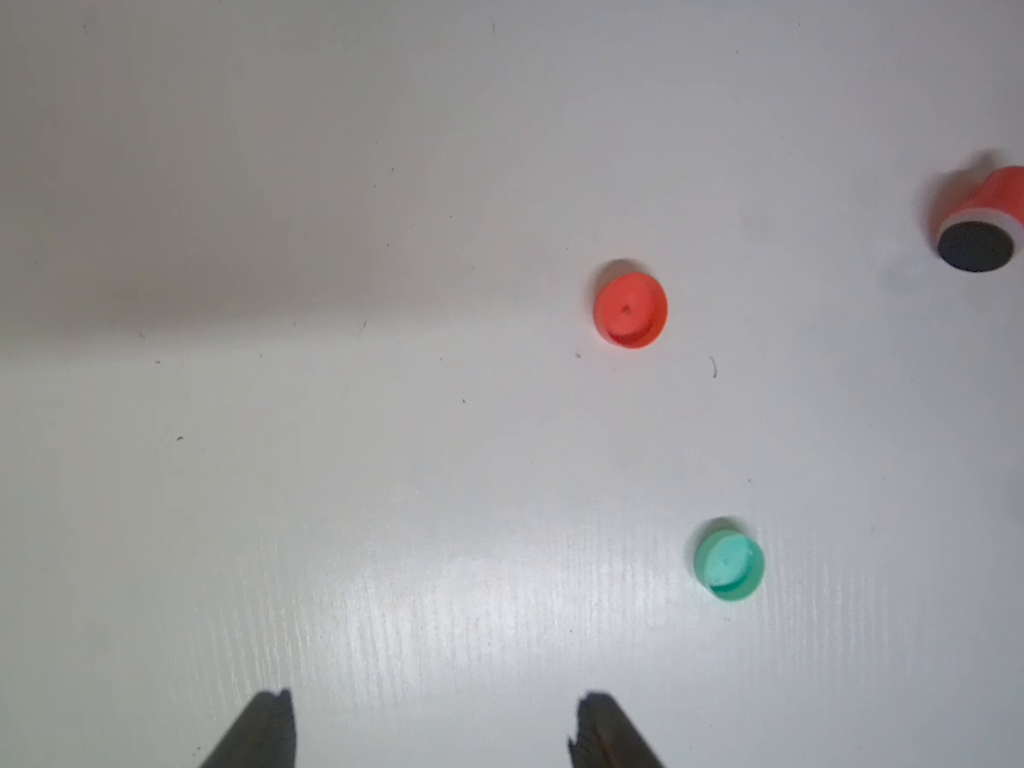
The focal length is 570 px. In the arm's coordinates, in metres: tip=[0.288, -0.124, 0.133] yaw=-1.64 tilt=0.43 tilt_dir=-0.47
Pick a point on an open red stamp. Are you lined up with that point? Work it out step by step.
Open red stamp: pixel (986, 222)
Going straight down, the gripper lands at: (378, 516)
Gap right in the image ≈ 0.225 m
Gap up in the image ≈ 0.102 m
Image right, in the arm's axes = (cos(yaw), sin(yaw)) = (cos(-1.64), sin(-1.64)) = (-0.069, -0.998)
Image up, in the arm's axes = (-sin(yaw), cos(yaw)) = (0.998, -0.069)
Move = gap right × image right + gap up × image up = 0.225 × (-0.069, -0.998) + 0.102 × (0.998, -0.069) = (0.086, -0.232) m
Goal = tip + move = (0.288, -0.124) + (0.086, -0.232) = (0.374, -0.356) m
Length of the move = √(0.086² + (-0.232)²) = 0.247 m
Lined up (within 0.02 m)? 0.247 ≥ 0.02, so no
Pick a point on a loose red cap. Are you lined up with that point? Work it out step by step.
Loose red cap: pixel (627, 308)
Going straight down, the gripper lands at: (378, 516)
Gap right in the image ≈ 0.094 m
Gap up in the image ≈ 0.073 m
Image right, in the arm's axes = (cos(yaw), sin(yaw)) = (cos(-1.64), sin(-1.64)) = (-0.069, -0.998)
Image up, in the arm's axes = (-sin(yaw), cos(yaw)) = (0.998, -0.069)
Move = gap right × image right + gap up × image up = 0.094 × (-0.069, -0.998) + 0.073 × (0.998, -0.069) = (0.066, -0.099) m
Goal = tip + move = (0.288, -0.124) + (0.066, -0.099) = (0.354, -0.223) m
Length of the move = √(0.066² + (-0.099)²) = 0.119 m
Lined up (within 0.02 m)? 0.119 ≥ 0.02, so no
